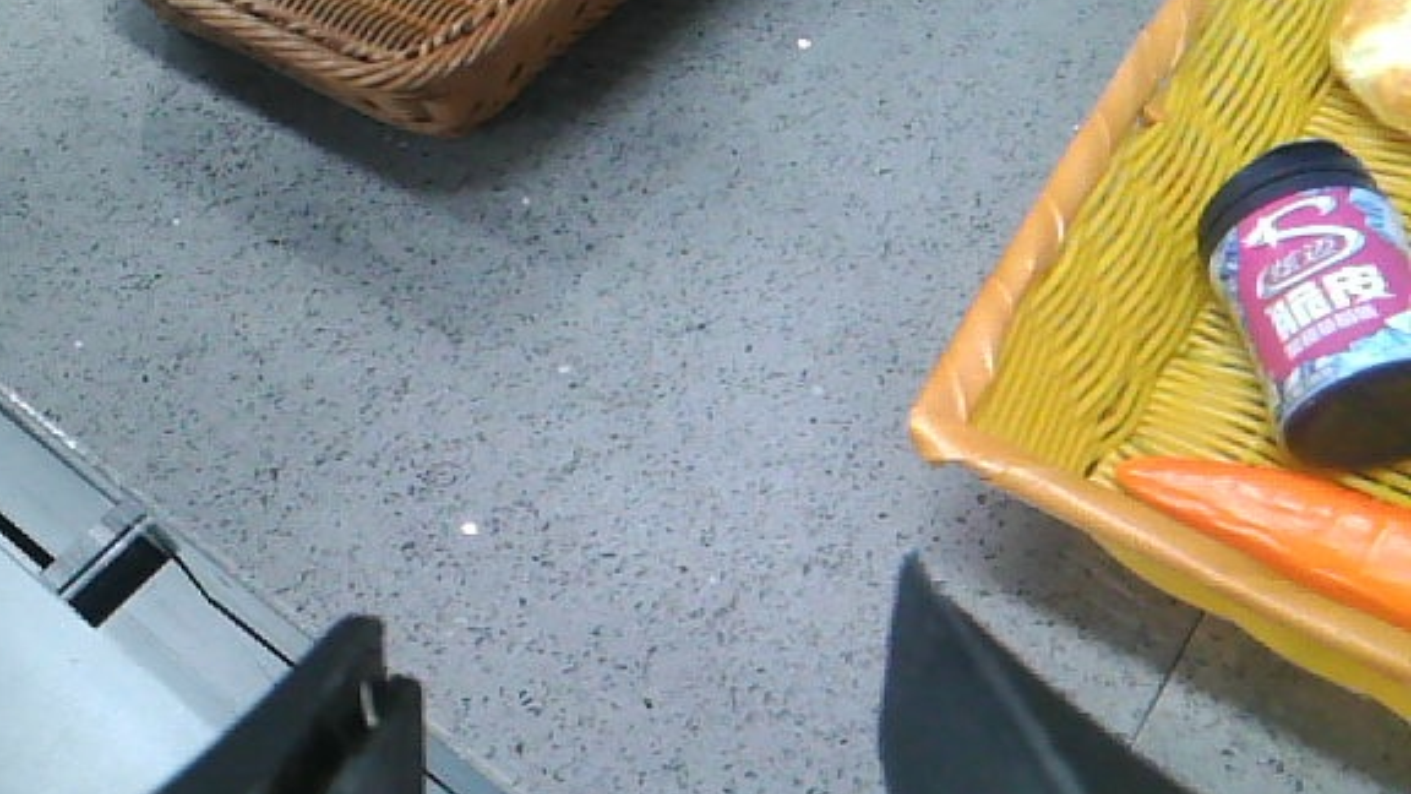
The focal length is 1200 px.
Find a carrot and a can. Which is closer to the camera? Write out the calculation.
Carrot: at (1338, 540), depth ≈ 28.4 cm
Can: at (1299, 234), depth ≈ 32.2 cm
Depths: 28.4 < 32.2
Answer: carrot
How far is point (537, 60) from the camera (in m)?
0.453
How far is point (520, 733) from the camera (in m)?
0.314
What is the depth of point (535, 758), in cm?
30.9
